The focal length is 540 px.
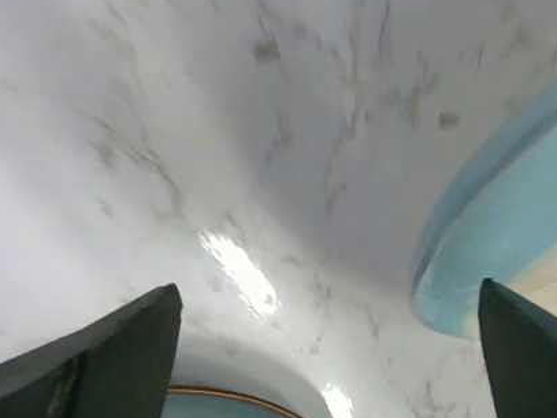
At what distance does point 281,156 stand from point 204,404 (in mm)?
109

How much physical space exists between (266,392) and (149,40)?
0.542 ft

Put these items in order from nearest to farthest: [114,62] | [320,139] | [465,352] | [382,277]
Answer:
[114,62]
[320,139]
[382,277]
[465,352]

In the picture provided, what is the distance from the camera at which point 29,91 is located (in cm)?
20.3

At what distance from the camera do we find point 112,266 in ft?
0.744

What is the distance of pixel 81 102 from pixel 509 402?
17.5 cm

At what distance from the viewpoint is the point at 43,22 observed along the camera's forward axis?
0.197m

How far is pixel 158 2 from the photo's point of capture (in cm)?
20.1

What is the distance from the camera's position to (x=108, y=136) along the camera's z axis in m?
0.211

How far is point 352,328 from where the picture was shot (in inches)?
10.08

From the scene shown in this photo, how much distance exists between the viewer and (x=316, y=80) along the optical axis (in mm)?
218

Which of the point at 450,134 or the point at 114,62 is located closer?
the point at 114,62

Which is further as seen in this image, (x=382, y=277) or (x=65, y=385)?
(x=382, y=277)

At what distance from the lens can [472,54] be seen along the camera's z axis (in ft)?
0.740

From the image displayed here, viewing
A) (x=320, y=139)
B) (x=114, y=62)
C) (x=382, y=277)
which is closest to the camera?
(x=114, y=62)

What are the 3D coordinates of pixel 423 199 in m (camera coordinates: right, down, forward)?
(0.067, -0.004, 0.242)

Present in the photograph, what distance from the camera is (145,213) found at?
0.222m

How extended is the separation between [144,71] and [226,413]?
5.68 inches

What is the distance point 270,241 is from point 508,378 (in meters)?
0.134

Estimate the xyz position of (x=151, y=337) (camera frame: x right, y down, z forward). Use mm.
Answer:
(-30, 30, 128)

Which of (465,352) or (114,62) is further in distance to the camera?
(465,352)

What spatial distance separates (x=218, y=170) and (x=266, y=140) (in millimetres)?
23

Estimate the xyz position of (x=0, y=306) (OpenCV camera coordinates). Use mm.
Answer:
(-111, 39, 224)
